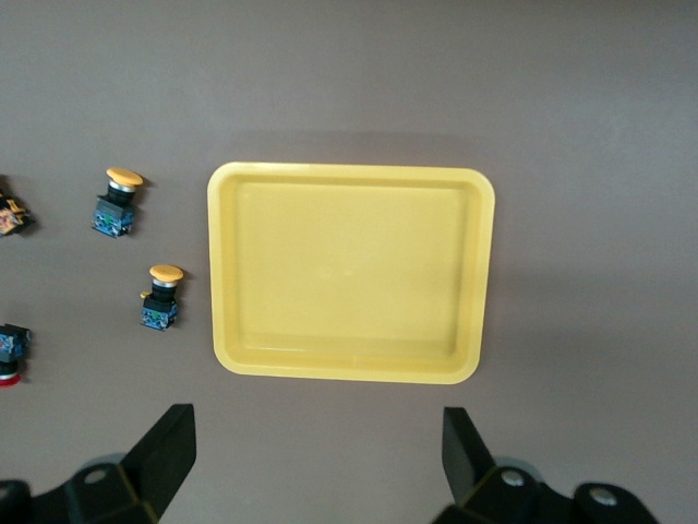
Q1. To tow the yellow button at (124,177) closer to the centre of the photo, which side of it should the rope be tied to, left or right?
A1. right

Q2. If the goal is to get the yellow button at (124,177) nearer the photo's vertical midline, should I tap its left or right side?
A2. left

